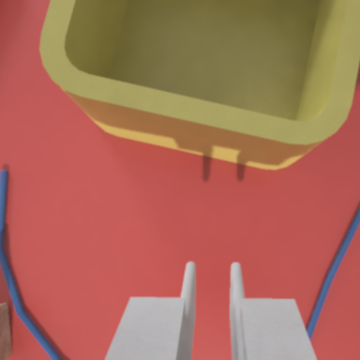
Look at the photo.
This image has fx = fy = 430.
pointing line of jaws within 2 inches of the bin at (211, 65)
No.
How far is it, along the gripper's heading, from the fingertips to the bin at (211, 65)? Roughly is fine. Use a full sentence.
Along where the gripper points, the separation between its tips and the bin at (211, 65) is 8 centimeters.
